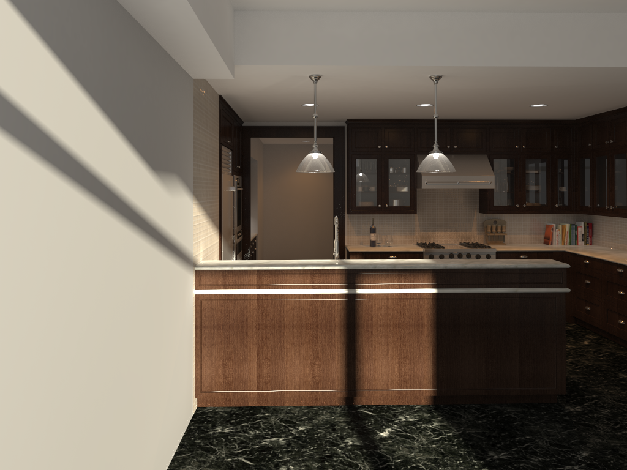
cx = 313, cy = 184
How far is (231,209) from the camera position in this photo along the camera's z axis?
20.2 feet

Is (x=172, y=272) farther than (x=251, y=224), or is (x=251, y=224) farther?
(x=251, y=224)

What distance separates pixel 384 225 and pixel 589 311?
8.77 ft

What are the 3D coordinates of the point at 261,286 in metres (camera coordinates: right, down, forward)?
(-0.39, 0.77, 4.09)

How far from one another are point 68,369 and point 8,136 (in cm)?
86

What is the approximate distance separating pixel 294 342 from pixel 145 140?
6.79 feet

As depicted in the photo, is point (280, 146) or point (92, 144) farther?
point (280, 146)

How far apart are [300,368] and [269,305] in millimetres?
535

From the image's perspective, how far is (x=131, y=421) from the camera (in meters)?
2.55

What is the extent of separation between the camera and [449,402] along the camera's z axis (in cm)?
419

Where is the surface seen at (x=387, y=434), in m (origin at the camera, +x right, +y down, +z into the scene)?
(0.51, 1.70, 3.68)

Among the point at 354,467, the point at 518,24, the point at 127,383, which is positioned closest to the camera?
the point at 127,383

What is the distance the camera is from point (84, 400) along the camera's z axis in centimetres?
199

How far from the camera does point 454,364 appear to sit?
412 cm

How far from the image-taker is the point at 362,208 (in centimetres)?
712

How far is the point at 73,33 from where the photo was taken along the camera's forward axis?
6.23ft

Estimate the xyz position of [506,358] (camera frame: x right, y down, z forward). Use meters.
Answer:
(1.47, 1.33, 4.13)

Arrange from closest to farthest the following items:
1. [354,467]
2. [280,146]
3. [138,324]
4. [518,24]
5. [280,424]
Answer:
[138,324] < [354,467] < [280,424] < [518,24] < [280,146]

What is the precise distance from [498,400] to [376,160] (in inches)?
142

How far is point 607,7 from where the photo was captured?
13.0 ft

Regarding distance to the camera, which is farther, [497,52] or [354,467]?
[497,52]

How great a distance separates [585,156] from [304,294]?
4.73m

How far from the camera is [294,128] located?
7410 mm
